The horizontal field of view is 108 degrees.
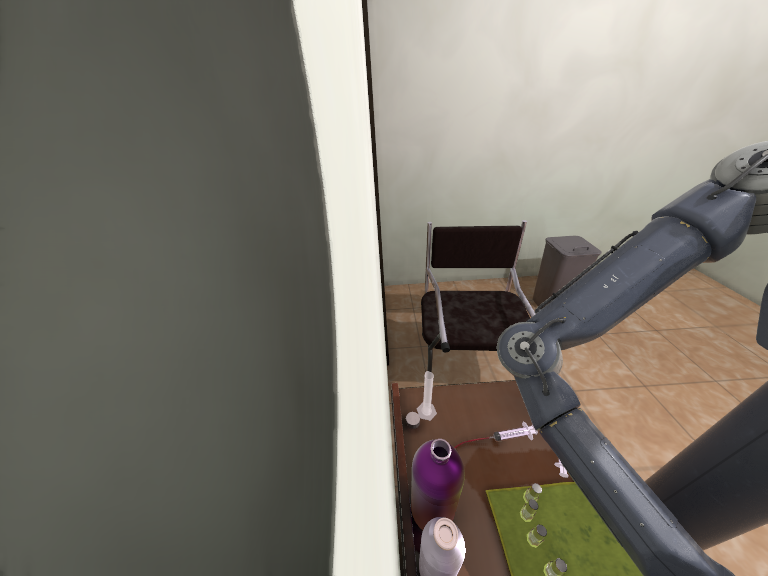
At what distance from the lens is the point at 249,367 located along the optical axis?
25.2 cm

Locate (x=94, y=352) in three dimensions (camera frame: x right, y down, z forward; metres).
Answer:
(-0.123, 0.027, 0.119)

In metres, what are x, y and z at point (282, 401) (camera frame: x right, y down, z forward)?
(-0.117, 0.131, 0.324)

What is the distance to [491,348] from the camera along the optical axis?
1292mm

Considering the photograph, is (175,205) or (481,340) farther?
(481,340)

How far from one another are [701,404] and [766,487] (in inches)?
54.74

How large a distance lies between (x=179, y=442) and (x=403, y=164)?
78.02 inches

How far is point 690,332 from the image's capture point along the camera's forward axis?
6.145 ft

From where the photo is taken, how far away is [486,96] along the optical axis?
169.4cm

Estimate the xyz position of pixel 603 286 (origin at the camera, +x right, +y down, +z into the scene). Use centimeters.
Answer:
(37.2, -0.3, 47.7)

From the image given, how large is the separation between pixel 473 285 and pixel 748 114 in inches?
79.42

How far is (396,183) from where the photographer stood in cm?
197.0

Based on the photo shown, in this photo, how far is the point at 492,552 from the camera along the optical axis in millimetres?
510

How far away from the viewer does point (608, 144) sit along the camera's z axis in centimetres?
188.3

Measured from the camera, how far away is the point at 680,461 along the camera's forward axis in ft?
2.150

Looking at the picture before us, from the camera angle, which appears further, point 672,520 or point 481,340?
point 481,340

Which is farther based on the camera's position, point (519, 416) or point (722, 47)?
point (722, 47)

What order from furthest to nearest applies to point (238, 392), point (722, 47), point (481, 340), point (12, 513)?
point (722, 47) > point (481, 340) > point (238, 392) > point (12, 513)

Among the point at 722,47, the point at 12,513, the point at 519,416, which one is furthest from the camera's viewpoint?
the point at 722,47

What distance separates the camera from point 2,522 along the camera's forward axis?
8.8cm

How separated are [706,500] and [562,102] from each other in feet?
6.549

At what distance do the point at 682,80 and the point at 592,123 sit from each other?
50.8cm

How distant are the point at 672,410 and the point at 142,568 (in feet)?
7.023
